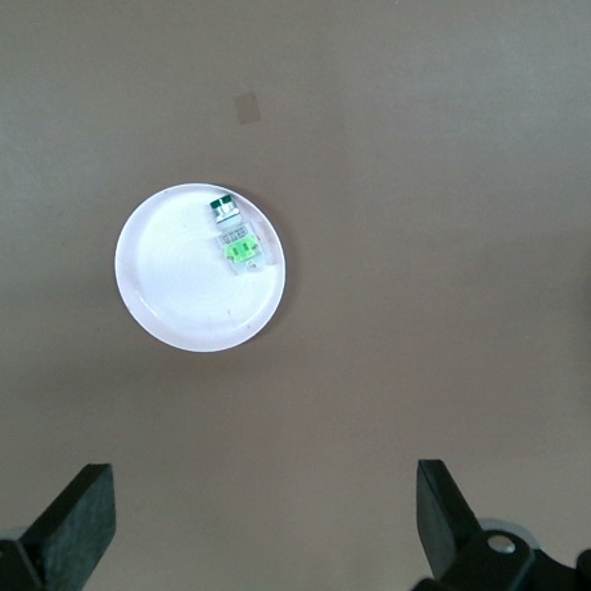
Aligning with the green switch at (234,237). Lateral correction? Vertical correction? In cm, please. No need to be exact.

6 to the left / 7 up

how much further forward from the jaw tips to the green switch at (234,237)
In cm, please. No need to be exact. Leave out the unit.

38

